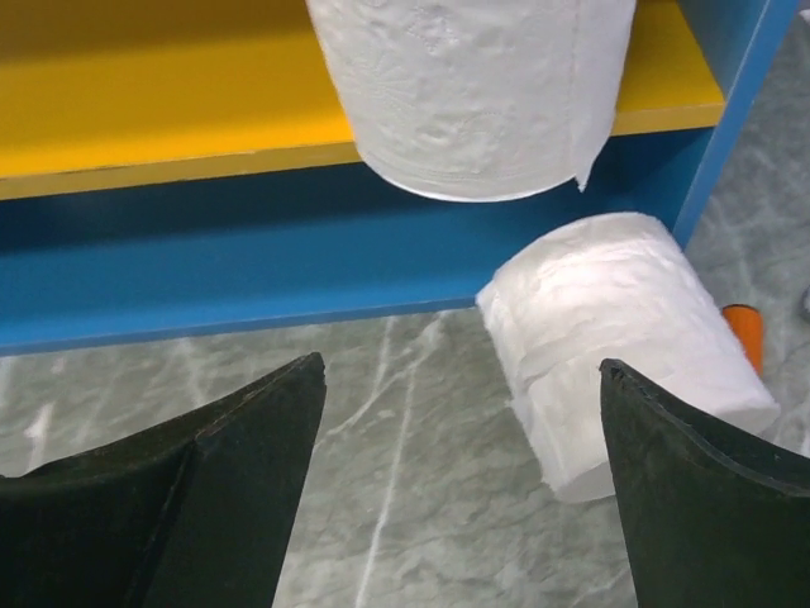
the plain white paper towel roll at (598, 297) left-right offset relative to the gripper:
55 millimetres right
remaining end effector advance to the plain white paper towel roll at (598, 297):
67 millimetres
